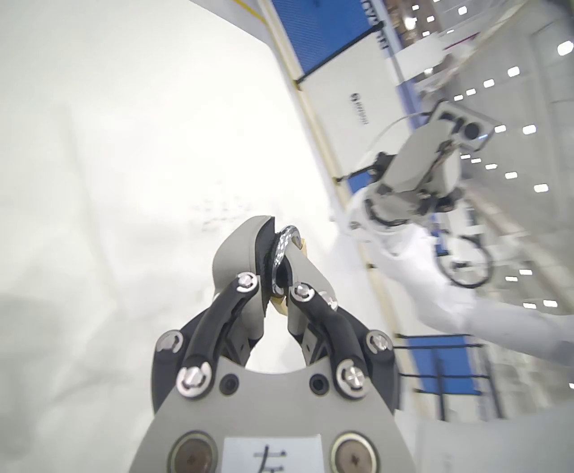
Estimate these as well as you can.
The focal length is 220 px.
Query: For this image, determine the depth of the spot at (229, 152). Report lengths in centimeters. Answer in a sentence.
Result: The camera sees the spot at (229, 152) at a depth of 34 cm.
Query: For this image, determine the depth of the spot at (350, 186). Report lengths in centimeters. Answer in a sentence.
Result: The camera sees the spot at (350, 186) at a depth of 311 cm.
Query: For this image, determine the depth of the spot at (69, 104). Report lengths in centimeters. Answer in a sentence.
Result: The camera sees the spot at (69, 104) at a depth of 17 cm.
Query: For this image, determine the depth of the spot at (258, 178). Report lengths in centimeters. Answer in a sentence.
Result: The camera sees the spot at (258, 178) at a depth of 39 cm.
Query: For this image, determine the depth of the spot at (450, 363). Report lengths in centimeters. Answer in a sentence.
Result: The camera sees the spot at (450, 363) at a depth of 317 cm.
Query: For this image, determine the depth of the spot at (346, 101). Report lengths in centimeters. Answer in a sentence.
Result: The camera sees the spot at (346, 101) at a depth of 266 cm.
